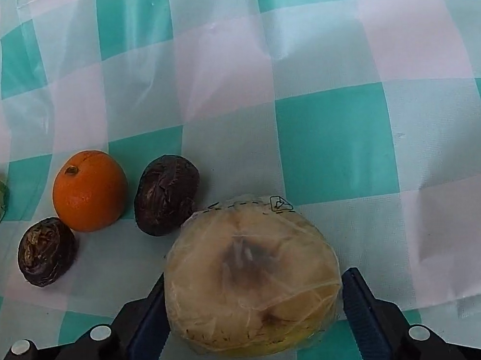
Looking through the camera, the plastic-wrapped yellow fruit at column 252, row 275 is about 9 cm away.
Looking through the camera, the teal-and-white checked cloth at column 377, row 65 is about 14 cm away.
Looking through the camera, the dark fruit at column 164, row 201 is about 13 cm away.
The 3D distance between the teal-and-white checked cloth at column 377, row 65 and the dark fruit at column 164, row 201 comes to 13 cm.
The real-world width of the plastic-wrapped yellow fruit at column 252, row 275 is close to 6 cm.
